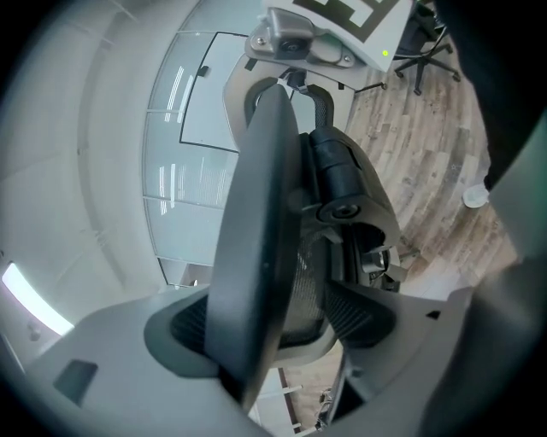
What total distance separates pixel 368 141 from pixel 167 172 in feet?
7.208

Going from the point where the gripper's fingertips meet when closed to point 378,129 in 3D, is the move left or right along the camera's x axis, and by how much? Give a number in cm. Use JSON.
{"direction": "right", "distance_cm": 96.0}

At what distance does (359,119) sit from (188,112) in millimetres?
1703

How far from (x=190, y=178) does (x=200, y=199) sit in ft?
0.923

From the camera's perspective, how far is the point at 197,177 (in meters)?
1.344

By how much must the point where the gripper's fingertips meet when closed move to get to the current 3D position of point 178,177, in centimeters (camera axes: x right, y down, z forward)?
(-114.3, -54.0, 117.7)

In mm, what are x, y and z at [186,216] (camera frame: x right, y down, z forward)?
(-1176, -32, 1547)

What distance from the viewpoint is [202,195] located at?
1.467 meters

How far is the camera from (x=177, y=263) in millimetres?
1999

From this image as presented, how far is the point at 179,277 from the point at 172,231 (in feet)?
4.223

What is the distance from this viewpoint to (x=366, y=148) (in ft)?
3.281

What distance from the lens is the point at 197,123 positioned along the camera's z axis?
84.3 centimetres

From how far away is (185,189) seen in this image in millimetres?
1377

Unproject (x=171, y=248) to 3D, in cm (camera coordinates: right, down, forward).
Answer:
(-166.4, 49.0, 174.1)

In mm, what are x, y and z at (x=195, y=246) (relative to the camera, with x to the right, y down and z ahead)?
(-1234, 434, 1819)

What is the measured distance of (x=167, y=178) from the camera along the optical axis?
1255mm

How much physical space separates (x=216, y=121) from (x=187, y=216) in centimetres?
124.1

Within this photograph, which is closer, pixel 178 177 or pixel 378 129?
pixel 378 129

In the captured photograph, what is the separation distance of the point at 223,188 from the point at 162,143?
901 millimetres

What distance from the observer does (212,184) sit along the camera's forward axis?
4.690 ft

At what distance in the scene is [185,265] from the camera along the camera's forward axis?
206.5 cm

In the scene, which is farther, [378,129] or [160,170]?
[160,170]

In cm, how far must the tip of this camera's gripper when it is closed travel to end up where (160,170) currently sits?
184.4
